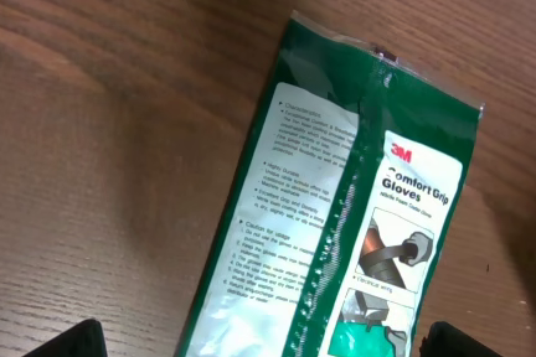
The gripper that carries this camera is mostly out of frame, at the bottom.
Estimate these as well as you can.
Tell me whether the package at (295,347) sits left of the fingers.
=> no
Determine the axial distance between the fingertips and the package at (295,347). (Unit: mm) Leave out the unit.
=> 89
